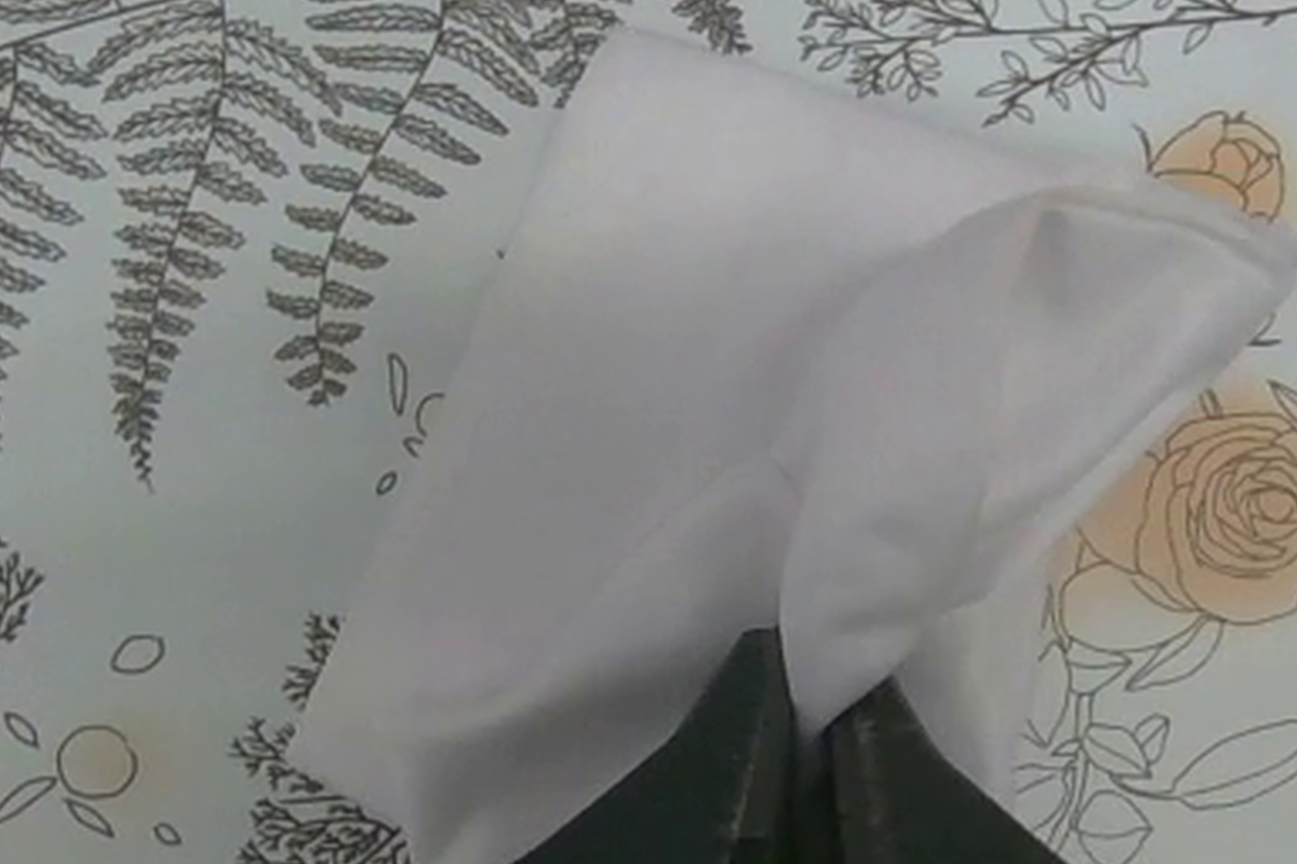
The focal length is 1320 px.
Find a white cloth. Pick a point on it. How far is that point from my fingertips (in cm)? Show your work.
Where the fingertips would meet: pixel (811, 673), depth ≈ 14.9 cm
White cloth: pixel (818, 358), depth ≈ 15.2 cm
Ahead = object depth − fingertip depth = 15.2 − 14.9 = 0.3 cm
Right of the fingertips ≈ 0.1 cm
Down from the fingertips ≈ -3.6 cm
Total distance = √(ahead² + right² + down²) = √(0.3² + 0.1² + (-3.6)²) = 3.6 cm
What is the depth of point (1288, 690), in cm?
16.1
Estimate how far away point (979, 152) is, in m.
0.15
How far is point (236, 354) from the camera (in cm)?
15.3
